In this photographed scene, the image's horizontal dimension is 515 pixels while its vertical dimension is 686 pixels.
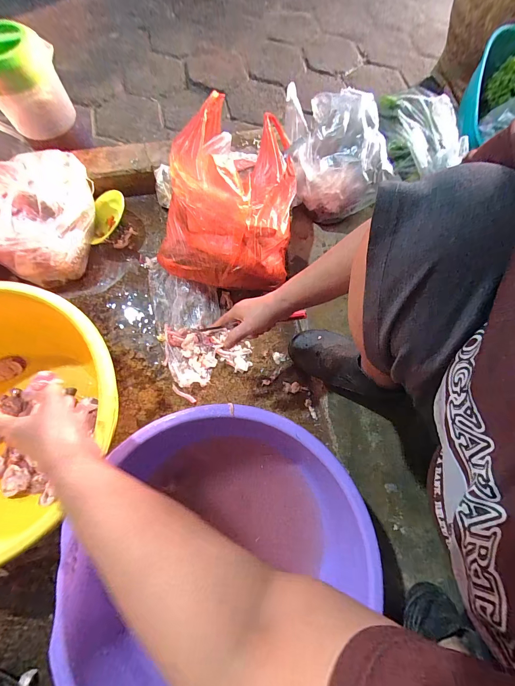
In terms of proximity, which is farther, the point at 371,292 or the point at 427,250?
the point at 371,292

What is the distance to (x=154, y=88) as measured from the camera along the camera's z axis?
918 millimetres

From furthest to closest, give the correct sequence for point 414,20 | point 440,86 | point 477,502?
point 414,20 > point 440,86 > point 477,502

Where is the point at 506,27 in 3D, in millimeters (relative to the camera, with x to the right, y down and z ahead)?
(549, -694, 654)

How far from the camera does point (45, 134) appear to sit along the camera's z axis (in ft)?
2.34

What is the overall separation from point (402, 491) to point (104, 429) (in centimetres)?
54.1

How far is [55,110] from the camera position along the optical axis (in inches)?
26.89

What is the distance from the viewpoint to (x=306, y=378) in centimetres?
64.7

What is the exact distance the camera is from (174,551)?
0.705 feet

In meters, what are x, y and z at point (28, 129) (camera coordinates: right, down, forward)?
(-0.539, -0.503, 0.700)

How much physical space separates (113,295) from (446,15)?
1.61 metres

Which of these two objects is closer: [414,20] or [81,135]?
[81,135]

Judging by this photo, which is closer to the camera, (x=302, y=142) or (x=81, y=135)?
(x=302, y=142)

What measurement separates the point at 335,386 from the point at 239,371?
8.15 inches

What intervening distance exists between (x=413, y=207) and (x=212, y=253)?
0.45 meters

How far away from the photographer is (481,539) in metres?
0.19

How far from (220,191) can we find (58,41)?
1058 mm

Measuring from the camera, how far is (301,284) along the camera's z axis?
0.45m

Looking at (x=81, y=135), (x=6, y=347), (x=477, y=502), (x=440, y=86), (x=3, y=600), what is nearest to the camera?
(x=477, y=502)

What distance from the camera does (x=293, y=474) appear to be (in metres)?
0.56

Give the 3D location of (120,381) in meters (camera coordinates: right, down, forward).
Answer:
(-0.294, 0.083, 0.639)

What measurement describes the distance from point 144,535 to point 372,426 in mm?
502

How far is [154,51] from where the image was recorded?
97.9cm
